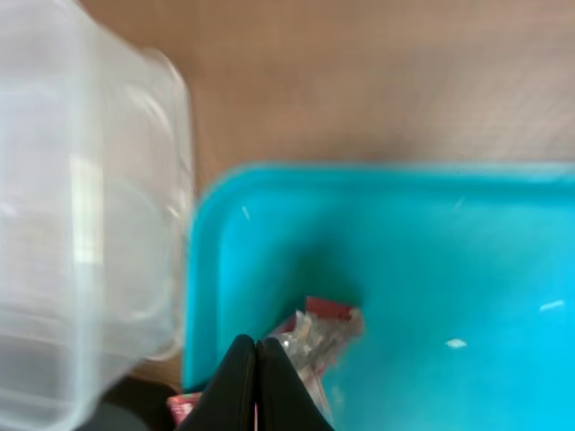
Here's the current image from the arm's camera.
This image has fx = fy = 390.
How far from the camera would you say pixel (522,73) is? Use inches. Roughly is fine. It's about 8 inches away.
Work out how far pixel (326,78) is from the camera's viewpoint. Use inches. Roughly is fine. It's about 9 inches away.
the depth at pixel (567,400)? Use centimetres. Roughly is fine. Around 20 centimetres.
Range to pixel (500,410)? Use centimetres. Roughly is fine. Depth: 20 centimetres.
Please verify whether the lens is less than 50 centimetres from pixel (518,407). Yes.
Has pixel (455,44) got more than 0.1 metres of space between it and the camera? Yes.
